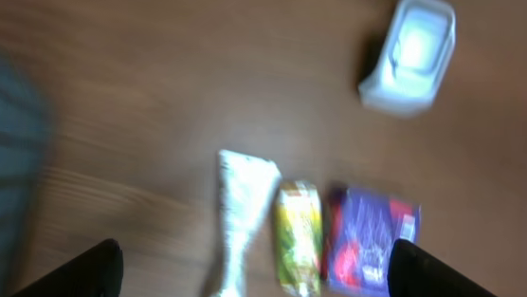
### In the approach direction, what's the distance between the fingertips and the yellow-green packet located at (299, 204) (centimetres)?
I'd say 24.6cm.

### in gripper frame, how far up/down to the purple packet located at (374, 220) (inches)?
Move the gripper 7.1in down.

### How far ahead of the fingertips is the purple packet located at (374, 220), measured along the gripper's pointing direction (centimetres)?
Approximately 23.7cm.

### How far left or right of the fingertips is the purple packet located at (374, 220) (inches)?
It comes to 6.2in right.

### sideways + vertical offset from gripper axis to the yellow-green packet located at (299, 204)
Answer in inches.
You'd move 2.4in right and 6.4in down.

